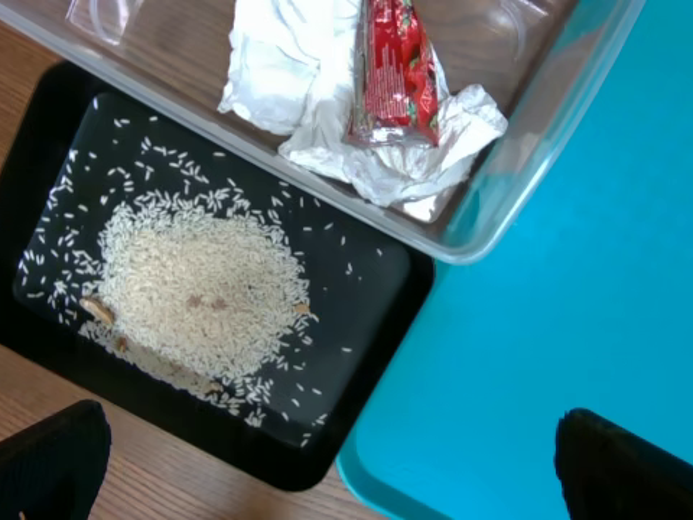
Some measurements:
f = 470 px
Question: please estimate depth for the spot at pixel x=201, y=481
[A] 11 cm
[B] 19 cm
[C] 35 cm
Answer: [C] 35 cm

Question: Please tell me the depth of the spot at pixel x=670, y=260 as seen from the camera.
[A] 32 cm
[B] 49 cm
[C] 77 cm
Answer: [A] 32 cm

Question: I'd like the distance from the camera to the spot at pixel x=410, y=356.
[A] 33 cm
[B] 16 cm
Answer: [A] 33 cm

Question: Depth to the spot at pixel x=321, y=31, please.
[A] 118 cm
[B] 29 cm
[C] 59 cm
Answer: [B] 29 cm

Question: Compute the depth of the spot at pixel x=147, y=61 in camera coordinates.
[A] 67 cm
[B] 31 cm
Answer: [B] 31 cm

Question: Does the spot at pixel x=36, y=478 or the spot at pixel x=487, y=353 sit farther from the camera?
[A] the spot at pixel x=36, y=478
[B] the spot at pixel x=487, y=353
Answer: [B] the spot at pixel x=487, y=353

